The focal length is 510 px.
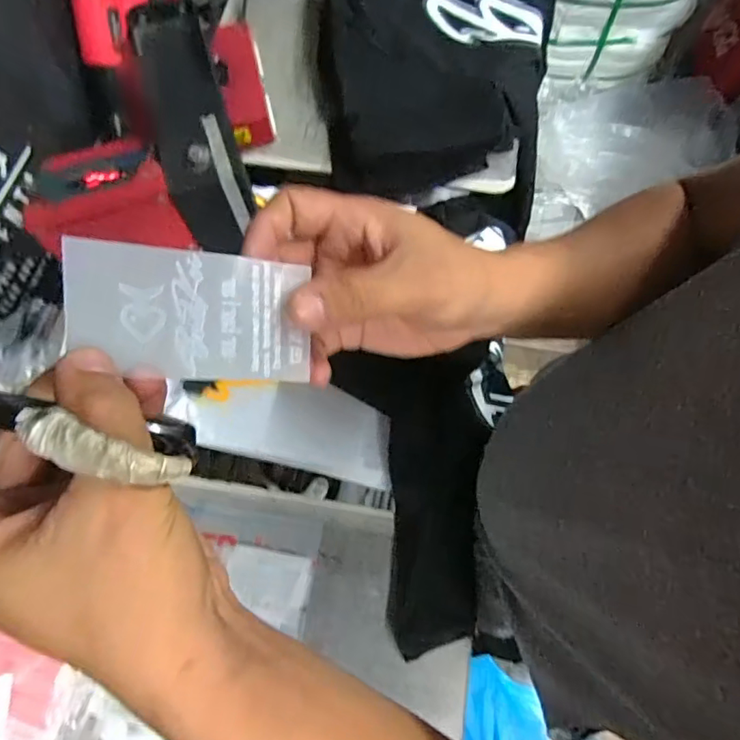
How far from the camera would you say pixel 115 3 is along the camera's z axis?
79.0 centimetres

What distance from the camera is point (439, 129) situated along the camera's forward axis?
81.6 cm

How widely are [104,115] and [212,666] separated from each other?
95.0cm

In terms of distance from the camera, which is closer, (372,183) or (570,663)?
(570,663)

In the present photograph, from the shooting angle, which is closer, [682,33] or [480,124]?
[480,124]

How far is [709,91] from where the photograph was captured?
176.1 centimetres

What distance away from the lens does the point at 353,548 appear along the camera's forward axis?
0.626 metres

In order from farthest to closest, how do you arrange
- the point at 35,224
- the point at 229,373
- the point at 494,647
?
the point at 494,647 > the point at 35,224 > the point at 229,373

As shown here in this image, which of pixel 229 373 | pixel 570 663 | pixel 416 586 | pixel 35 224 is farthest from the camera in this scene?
pixel 416 586

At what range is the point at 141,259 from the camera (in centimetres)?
20.4

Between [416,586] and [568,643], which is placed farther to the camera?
[416,586]

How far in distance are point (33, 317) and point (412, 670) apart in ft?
2.258

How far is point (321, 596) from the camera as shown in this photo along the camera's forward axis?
0.606 meters

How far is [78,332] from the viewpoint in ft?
0.642

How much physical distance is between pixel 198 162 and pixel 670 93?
6.320 feet

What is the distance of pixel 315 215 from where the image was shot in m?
0.252

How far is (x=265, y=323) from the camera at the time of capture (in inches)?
8.86

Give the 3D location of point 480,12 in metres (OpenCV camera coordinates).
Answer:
(0.197, -0.640, 0.916)

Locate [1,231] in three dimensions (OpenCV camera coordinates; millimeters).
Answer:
(-495, -186, 686)

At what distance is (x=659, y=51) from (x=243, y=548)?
204.8cm

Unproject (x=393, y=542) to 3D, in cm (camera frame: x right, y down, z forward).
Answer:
(2.9, 21.2, 63.0)

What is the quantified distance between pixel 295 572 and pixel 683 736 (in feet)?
1.550

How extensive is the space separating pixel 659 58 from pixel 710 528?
6.921 feet
